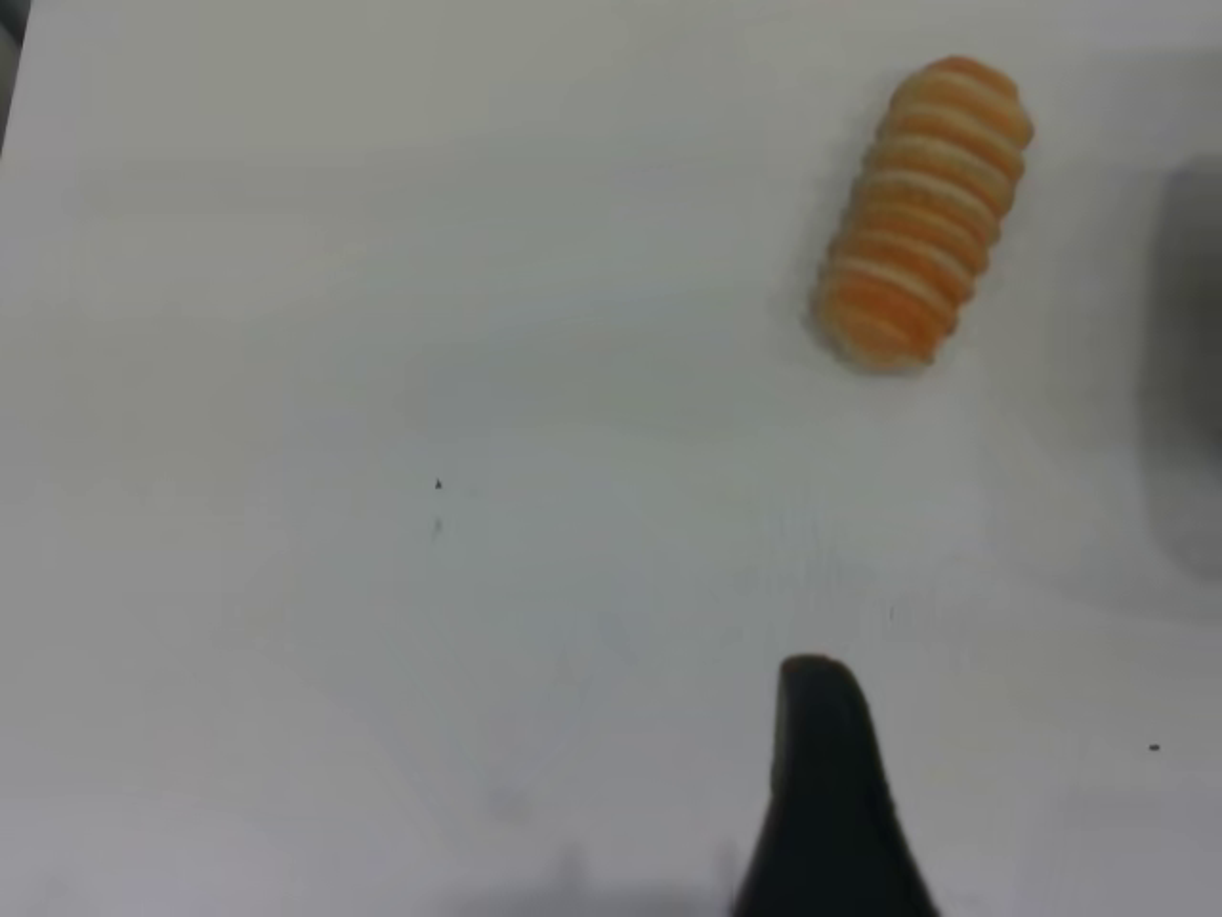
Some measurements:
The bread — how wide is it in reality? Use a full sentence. Edge to edge, the bread spans 62 millimetres.
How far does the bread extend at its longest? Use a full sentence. The object referred to as the bread is roughly 144 millimetres long.
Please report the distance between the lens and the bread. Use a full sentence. From the viewpoint of this photo, the bread is 487 millimetres away.
